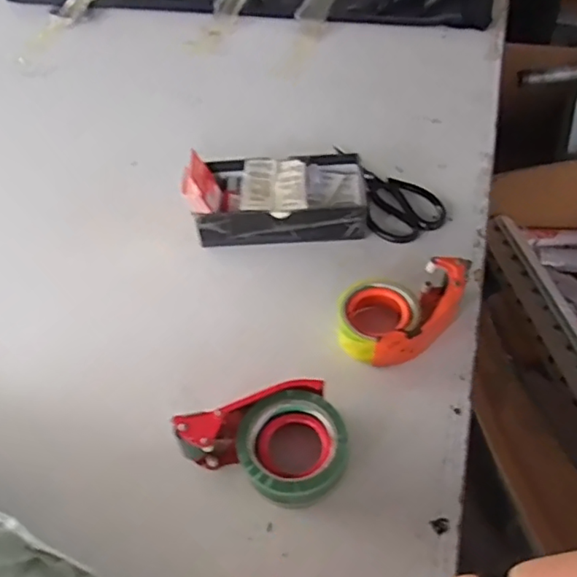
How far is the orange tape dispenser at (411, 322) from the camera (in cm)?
64.9
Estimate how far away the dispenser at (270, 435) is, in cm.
56.2
